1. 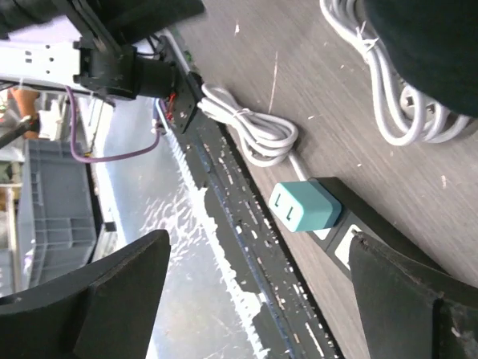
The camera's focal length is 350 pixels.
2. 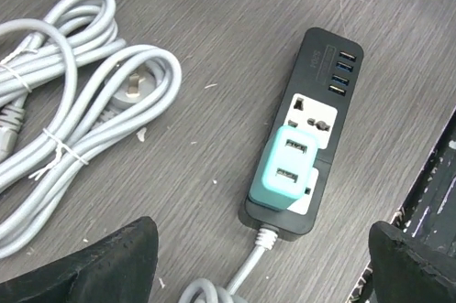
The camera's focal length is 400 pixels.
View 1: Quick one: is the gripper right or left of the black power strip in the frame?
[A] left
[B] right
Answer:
[A] left
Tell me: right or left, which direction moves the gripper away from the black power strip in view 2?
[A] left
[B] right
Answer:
[A] left
